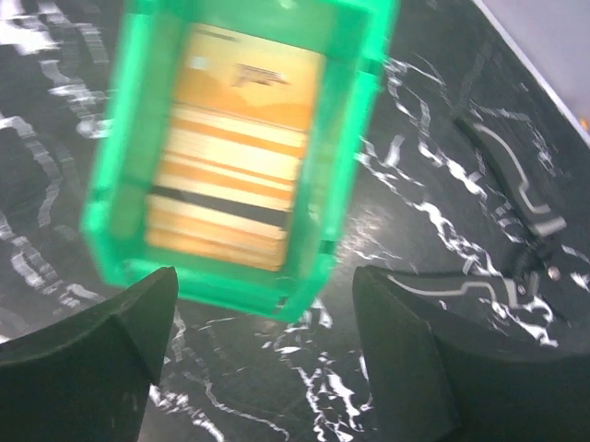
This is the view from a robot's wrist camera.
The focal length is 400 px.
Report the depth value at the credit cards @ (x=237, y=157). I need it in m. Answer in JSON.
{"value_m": 0.249}
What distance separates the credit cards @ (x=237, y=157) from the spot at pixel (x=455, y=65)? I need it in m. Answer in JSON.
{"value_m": 0.162}
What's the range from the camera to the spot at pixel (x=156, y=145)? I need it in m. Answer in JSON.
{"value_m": 0.233}
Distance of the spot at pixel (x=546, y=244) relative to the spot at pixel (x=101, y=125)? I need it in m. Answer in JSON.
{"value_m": 0.315}
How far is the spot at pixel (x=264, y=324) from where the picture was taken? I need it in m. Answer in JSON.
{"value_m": 0.277}
